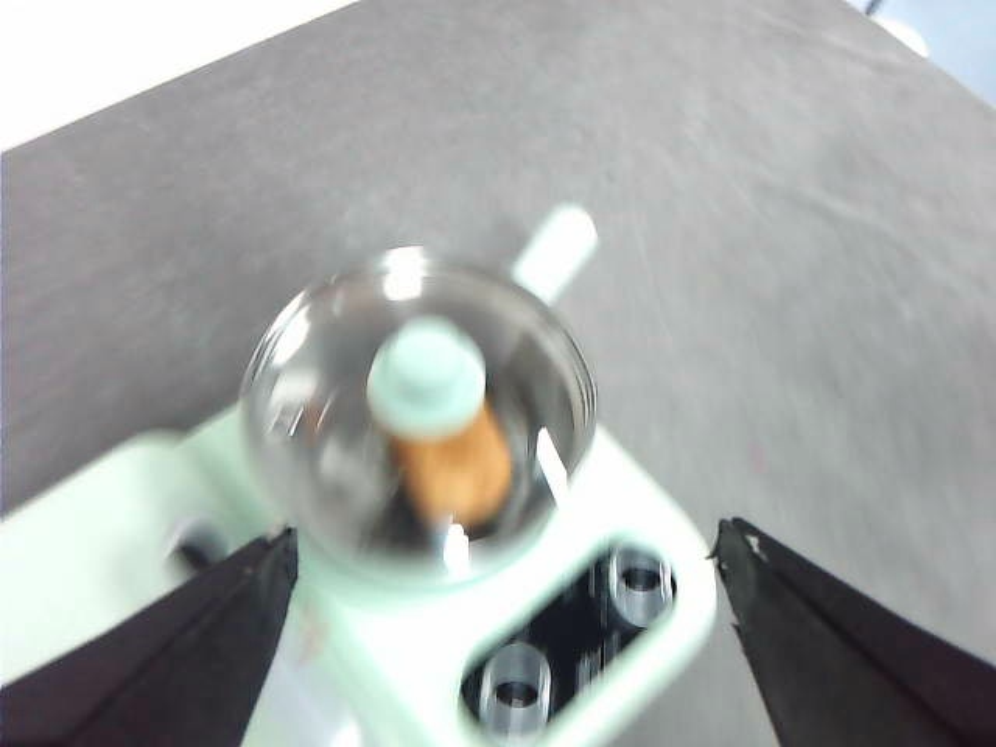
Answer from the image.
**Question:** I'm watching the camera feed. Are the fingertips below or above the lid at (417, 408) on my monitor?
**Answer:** below

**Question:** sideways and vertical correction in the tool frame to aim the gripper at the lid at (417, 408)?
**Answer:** left 1.5 inches / down 1.7 inches

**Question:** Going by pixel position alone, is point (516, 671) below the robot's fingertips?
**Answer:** yes

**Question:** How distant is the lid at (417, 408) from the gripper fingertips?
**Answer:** 6.7 inches

